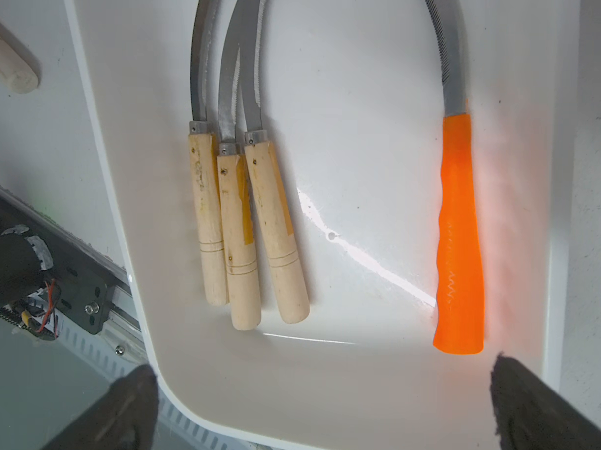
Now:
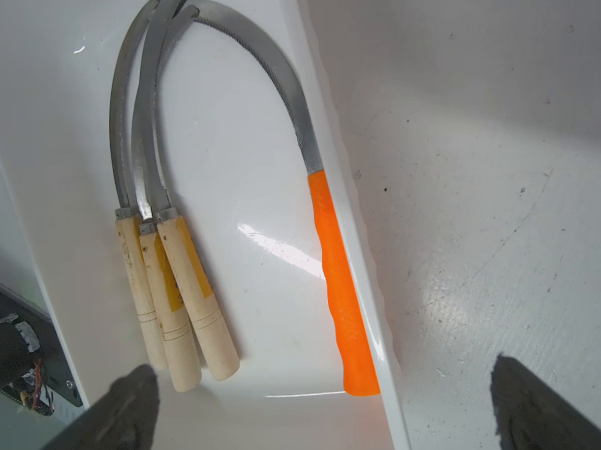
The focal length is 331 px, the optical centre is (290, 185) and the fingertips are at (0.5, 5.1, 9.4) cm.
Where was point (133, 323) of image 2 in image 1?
[191, 252]
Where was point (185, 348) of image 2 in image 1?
[251, 286]
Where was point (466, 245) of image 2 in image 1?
out of view
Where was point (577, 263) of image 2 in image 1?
out of view
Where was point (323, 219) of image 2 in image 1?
[454, 168]
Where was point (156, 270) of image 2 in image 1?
[234, 197]
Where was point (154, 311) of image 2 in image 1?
[222, 241]
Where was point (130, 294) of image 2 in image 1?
[194, 220]
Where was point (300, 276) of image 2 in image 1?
[402, 226]
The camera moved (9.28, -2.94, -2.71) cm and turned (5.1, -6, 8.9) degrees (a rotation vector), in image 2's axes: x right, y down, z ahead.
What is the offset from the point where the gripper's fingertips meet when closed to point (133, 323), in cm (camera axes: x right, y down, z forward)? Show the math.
Match in image 1: (191, 252)
Lens distortion: small
With the camera's turn undone = (191, 252) rotated by (-5.1, 6, -8.9) degrees = (239, 293)
Shift in x = 239 - 133 = 106 px
Pixels from centre = 239 - 290 = -51 px
Depth = (focal length × move right - pixels from centre × move ahead) / shift = (331 × 9.28 - (-51) × (-2.71)) / 106 = (3071.68 - 138.21) / 106 = 2933.47 / 106 = 27.7 cm
Right of the camera ≈ -13.2 cm
Down from the camera ≈ 10.8 cm
From the fingertips = (right, down, depth) - fingertips = (-13.2, 10.8, 27.7) - (0.5, 5.1, 9.4) = (-13.7, 5.7, 18.3) cm
If I closed now, would that point be between the fingertips? no
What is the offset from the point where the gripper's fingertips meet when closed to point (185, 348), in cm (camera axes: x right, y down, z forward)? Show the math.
Match in image 1: (251, 286)
Lens distortion: small
With the camera's turn undone = (251, 286) rotated by (-5.1, 6, -8.9) degrees = (304, 321)
Shift in x = 304 - 185 = 119 px
Pixels from centre = 304 - 290 = 14 px
Depth = (focal length × move right - pixels from centre × move ahead) / shift = (331 × 9.28 - 14 × (-2.71)) / 119 = (3071.68 - (-37.94)) / 119 = 3109.62 / 119 = 26.1 cm
Right of the camera ≈ -8.4 cm
Down from the camera ≈ 12.0 cm
From the fingertips = (right, down, depth) - fingertips = (-8.4, 12.0, 26.1) - (0.5, 5.1, 9.4) = (-8.9, 6.9, 16.7) cm
If I closed now, would that point be between the fingertips? no
